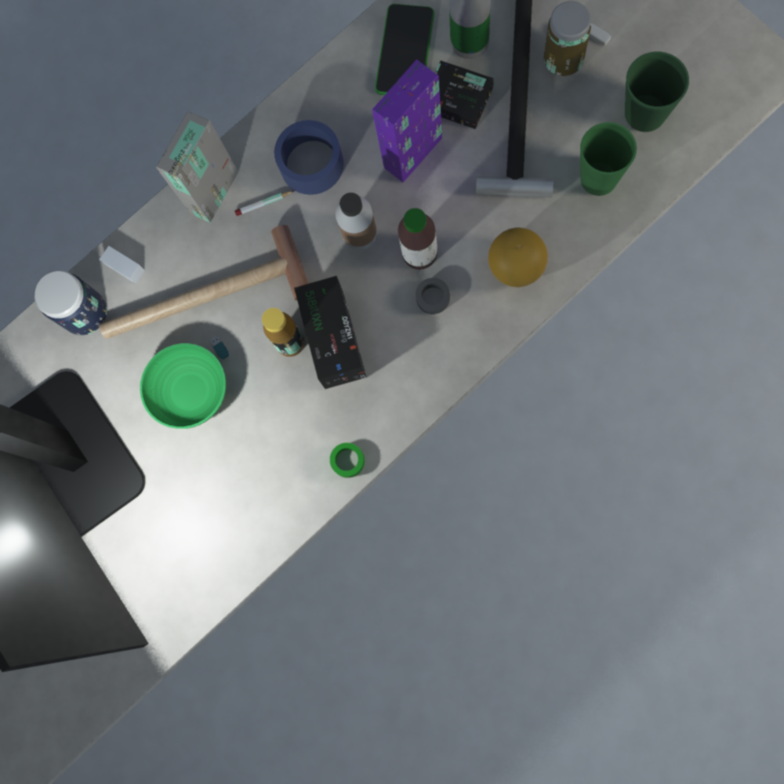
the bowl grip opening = 0.12 m.
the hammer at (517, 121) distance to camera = 1.45 m.
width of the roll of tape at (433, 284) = 0.05 m.
